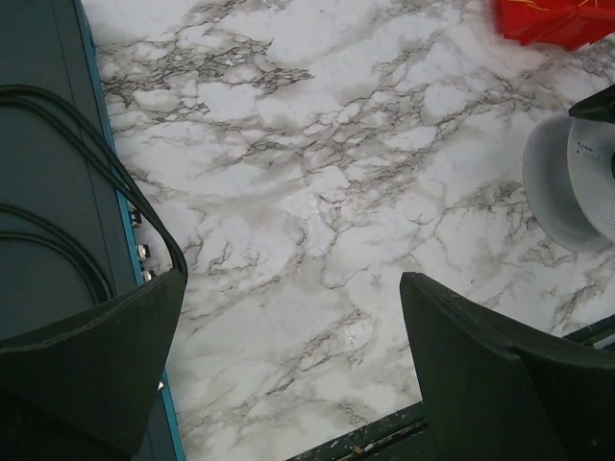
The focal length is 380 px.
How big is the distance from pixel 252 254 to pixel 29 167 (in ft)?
0.632

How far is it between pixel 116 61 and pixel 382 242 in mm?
321

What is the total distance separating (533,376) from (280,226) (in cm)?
32.8

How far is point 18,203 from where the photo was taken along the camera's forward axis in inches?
10.87

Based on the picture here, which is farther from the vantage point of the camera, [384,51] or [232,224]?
[384,51]

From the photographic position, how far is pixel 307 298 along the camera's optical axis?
1.263 feet

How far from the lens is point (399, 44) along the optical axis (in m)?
0.456

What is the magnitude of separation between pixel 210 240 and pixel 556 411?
330 mm

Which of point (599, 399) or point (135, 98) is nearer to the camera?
point (599, 399)

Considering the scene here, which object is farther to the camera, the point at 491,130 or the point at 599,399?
the point at 491,130

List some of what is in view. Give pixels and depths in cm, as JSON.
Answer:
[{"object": "dark mat", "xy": [38, 48], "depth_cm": 29.1}]

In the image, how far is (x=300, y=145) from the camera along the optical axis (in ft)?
1.312

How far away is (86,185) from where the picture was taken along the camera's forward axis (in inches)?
11.48

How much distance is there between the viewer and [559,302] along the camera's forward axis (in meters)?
0.496

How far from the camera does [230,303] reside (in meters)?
0.359

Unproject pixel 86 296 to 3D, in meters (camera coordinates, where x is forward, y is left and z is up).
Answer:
(0.282, 0.169, -0.046)

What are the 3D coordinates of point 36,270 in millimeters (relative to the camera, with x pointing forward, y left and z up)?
(275, 202, -26)

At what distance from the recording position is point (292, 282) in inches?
15.02
